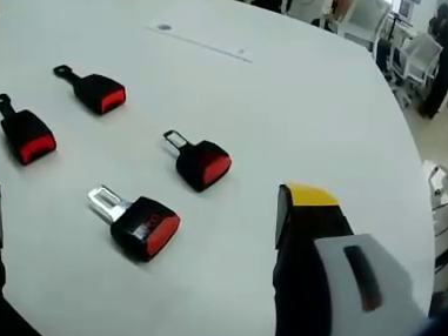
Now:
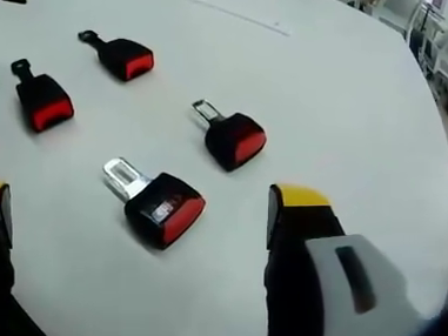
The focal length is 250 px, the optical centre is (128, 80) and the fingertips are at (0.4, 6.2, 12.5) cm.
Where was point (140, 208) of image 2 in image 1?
[124, 227]
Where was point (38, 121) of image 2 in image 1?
[24, 155]
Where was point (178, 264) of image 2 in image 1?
[159, 275]
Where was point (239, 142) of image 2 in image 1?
[206, 167]
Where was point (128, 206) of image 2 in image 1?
[113, 227]
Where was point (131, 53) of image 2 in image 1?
[104, 88]
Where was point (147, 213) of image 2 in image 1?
[131, 231]
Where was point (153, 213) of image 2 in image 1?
[135, 231]
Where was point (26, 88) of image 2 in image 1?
[10, 124]
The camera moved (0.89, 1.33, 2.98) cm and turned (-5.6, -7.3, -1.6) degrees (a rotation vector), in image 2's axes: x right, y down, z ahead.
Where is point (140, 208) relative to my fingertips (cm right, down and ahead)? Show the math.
In image 1: (124, 227)
Lens distortion: too large to triangulate
Depth ≈ 17.1 cm
Right of the camera ≈ 0.9 cm
Down from the camera ≈ 9.7 cm
Offset = (right, down, depth) − fingertips = (0.9, 9.7, 17.1) − (0.4, 6.2, 12.5) = (0.5, 3.5, 4.6) cm
If I closed now, would that point be between the fingertips? no
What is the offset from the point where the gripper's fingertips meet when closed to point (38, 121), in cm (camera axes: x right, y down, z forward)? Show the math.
In image 1: (24, 155)
Lens distortion: too large to triangulate
Depth ≈ 25.6 cm
Right of the camera ≈ -9.8 cm
Down from the camera ≈ 4.4 cm
Offset = (right, down, depth) − fingertips = (-9.8, 4.4, 25.6) − (0.4, 6.2, 12.5) = (-10.2, -1.8, 13.1) cm
If I closed now, would that point be between the fingertips? no
